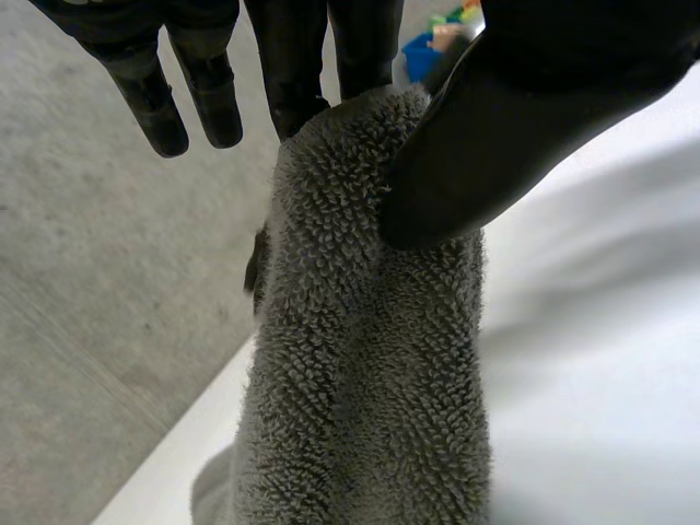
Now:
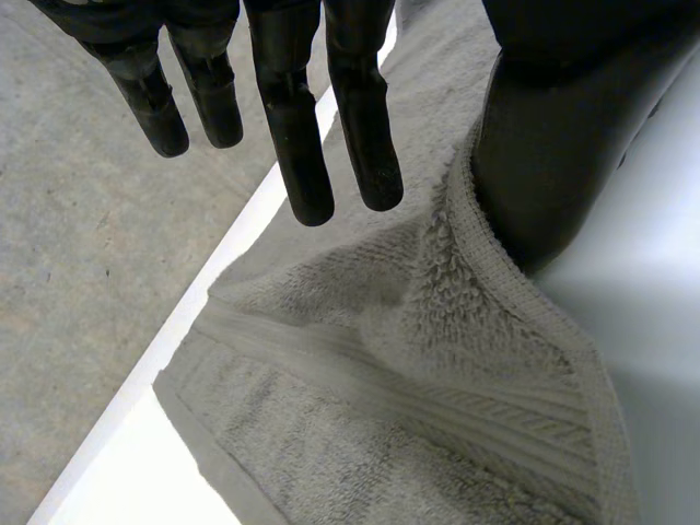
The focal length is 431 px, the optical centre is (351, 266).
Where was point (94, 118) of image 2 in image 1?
[32, 362]
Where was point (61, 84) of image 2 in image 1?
[10, 333]
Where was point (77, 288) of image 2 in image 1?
out of view
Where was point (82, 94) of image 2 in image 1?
[27, 341]
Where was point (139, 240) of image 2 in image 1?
[42, 483]
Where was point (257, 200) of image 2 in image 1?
[173, 443]
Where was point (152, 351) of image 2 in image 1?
out of view
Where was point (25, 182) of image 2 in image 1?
out of view
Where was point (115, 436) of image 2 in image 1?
out of view
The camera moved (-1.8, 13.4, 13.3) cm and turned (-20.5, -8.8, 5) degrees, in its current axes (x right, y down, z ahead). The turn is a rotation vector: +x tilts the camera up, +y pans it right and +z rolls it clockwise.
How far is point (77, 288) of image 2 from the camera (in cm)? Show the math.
Same point in image 1: out of view, so can't triangulate
Depth by eye ≈ 55.7 cm
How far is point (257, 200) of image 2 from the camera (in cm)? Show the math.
Same point in image 1: (173, 443)
Lens distortion: small
With the camera's turn undone = (173, 443) rotated by (20.5, 8.8, -5) degrees = (265, 286)
Shift in y = 286 - 200 = 86 px
Pixels from centre = 286 - 266 = 20 px
Depth = (focal length * move down - pixels from centre * move ahead) / shift = (431 * 13.4 - 20 * 13.3) / 86 = (5775.4 - 266) / 86 = 5509.4 / 86 = 64.1 cm
